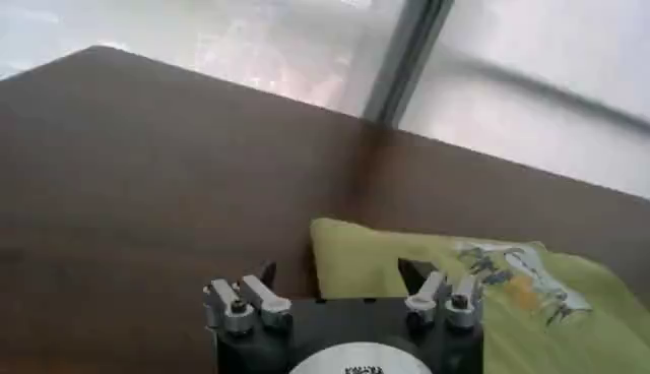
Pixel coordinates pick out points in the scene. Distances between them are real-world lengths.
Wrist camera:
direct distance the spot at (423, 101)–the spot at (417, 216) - 0.52 m
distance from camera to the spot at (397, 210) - 0.38 m
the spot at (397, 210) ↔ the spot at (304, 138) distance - 0.17 m
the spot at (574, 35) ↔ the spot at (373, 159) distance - 0.67 m
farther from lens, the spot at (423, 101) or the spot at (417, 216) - the spot at (423, 101)
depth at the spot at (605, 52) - 0.81 m
